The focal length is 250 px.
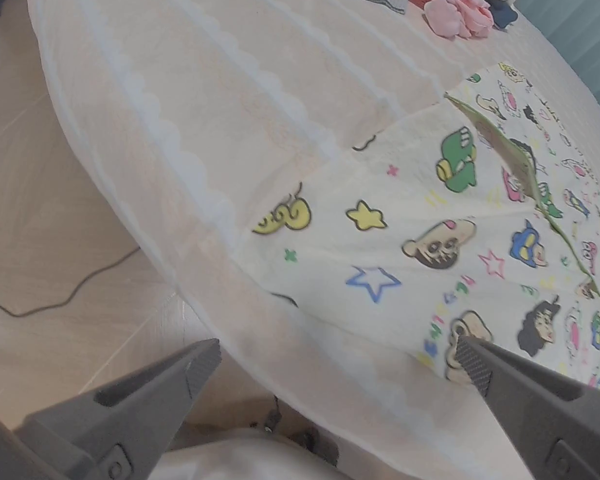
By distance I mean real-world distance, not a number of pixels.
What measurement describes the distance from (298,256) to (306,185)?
41 mm

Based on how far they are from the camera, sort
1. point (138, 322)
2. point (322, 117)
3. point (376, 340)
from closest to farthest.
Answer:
point (376, 340) → point (322, 117) → point (138, 322)

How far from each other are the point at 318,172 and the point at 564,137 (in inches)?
16.33

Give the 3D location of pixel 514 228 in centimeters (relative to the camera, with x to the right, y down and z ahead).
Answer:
(16.8, -0.6, 15.6)

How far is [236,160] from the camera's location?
141 millimetres

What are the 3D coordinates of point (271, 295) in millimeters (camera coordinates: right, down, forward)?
(-15, 30, 135)

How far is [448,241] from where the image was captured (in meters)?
0.15

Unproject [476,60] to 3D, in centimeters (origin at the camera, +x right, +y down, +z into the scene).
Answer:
(23.6, -24.8, 24.2)

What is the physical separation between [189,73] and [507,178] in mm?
261

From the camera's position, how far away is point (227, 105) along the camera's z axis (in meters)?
0.15

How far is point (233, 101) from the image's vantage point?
149mm

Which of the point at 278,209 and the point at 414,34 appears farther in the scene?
the point at 414,34

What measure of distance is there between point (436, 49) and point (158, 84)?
0.984 ft

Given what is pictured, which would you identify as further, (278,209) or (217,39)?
(217,39)

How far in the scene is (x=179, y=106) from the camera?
5.67 inches

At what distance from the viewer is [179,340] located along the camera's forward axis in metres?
0.49

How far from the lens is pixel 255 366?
17.6cm

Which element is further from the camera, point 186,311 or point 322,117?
point 186,311

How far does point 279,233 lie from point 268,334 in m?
0.06

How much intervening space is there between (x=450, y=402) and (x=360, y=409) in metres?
0.06

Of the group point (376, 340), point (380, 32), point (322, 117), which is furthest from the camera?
point (380, 32)

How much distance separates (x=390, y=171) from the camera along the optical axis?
147mm

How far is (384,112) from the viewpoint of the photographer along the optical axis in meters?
0.17
